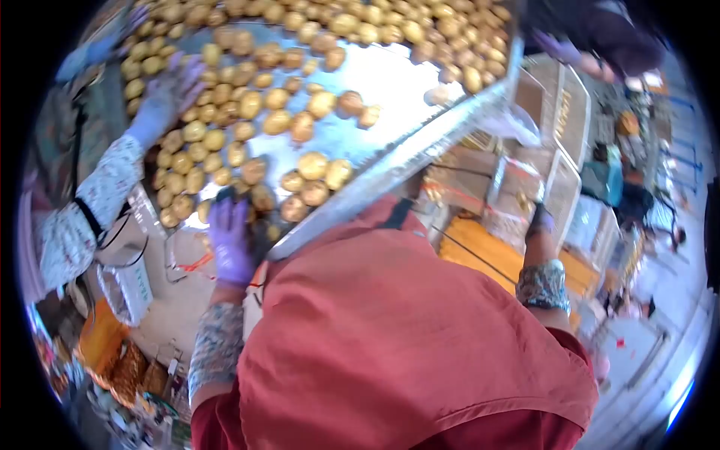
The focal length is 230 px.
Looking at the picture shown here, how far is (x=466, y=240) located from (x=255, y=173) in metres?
1.191

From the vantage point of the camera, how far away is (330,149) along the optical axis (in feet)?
1.291

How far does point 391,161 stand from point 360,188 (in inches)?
2.74

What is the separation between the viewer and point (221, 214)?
30.0 centimetres

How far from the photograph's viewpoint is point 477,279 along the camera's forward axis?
0.690 ft

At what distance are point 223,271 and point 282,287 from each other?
0.470 feet

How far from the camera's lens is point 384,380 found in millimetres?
143

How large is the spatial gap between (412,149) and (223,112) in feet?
1.100

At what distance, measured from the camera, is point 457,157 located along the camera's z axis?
1055mm

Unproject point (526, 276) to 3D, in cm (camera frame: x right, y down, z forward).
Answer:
(27.2, 7.3, 33.1)

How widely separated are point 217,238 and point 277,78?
0.956 feet

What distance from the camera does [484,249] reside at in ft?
4.119

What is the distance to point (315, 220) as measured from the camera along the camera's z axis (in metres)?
0.379

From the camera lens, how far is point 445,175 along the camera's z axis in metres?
1.064

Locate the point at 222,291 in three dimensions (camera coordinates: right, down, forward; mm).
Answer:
(-245, 93, 313)

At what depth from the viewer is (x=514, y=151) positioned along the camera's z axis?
954mm

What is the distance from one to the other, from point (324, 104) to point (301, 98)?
6.2 centimetres

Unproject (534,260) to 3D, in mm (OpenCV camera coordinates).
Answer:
(297, 46, 341)
